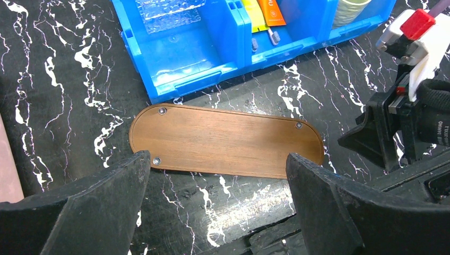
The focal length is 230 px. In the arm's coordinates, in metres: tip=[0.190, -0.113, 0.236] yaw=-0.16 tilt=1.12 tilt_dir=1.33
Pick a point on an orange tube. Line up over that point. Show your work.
Orange tube: at (272, 11)
Spot straight below the gripper: (197, 173)
Error right in the picture ≈ 0.136 m
Error up in the picture ≈ 0.301 m
Picture right, in the arm's axes = (cos(yaw), sin(yaw)) = (cos(-0.16), sin(-0.16)) = (0.987, -0.159)
Picture up, in the arm's axes = (-sin(yaw), cos(yaw)) = (0.159, 0.987)
Move = error right × picture right + error up × picture up = 0.136 × (0.987, -0.159) + 0.301 × (0.159, 0.987) = (0.182, 0.275) m
Goal = tip + move = (0.190, -0.113) + (0.182, 0.275) = (0.372, 0.162) m
Length of the move = √(0.182² + 0.275²) = 0.330 m
Lined up before moving (within 0.02 m)? 0.330 ≥ 0.02, so no
